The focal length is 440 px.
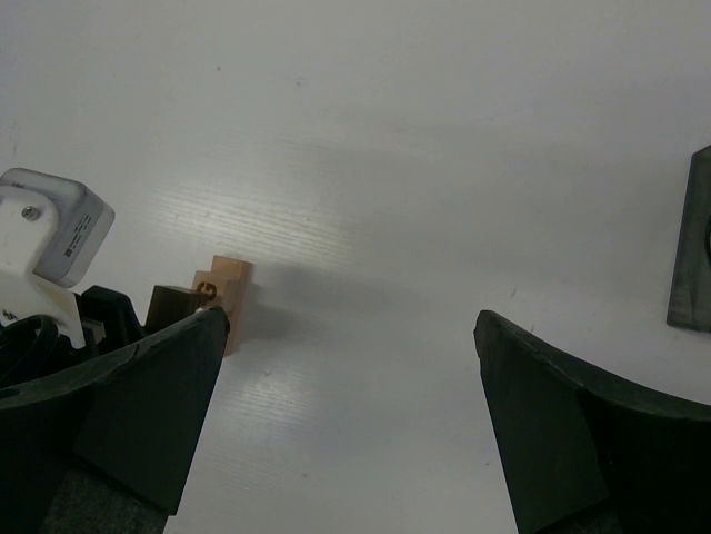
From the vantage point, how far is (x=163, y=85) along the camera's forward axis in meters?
0.425

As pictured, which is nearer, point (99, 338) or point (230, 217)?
point (99, 338)

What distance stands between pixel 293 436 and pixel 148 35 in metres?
0.413

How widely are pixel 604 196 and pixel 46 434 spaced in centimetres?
41.7

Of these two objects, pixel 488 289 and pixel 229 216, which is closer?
pixel 488 289

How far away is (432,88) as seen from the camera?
400 millimetres

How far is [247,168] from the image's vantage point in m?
0.413

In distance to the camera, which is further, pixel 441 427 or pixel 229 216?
pixel 229 216

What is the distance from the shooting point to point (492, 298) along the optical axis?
1.268 ft

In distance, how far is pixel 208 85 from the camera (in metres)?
0.421

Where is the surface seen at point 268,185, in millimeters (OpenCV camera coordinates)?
(-90, -74, 410)

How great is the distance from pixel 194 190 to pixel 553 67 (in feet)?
1.149

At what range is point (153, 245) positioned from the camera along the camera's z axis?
16.47 inches

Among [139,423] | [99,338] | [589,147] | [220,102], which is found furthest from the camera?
[220,102]

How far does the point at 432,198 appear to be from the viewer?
1.297 ft

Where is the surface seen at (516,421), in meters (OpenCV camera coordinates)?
(0.038, 0.039, 0.109)

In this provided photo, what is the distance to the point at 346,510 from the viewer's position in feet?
1.280

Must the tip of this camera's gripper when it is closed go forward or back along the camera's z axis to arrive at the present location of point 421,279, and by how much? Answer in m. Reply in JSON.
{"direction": "forward", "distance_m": 0.244}

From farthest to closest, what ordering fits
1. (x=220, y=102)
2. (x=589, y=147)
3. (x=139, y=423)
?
(x=220, y=102)
(x=589, y=147)
(x=139, y=423)

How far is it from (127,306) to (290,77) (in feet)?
0.929

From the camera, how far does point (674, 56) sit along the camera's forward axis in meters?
0.381

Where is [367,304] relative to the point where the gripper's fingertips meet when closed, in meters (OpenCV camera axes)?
(0.008, 0.017, 0.248)

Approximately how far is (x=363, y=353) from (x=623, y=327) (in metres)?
0.227

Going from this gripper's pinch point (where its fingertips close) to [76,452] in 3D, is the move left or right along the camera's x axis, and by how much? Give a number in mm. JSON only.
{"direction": "left", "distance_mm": 45}

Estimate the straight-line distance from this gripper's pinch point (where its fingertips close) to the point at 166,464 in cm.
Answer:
6.8

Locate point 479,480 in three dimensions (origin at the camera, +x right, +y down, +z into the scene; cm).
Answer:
(10.0, 18.8, 38.0)

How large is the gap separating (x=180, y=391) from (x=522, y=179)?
350 mm
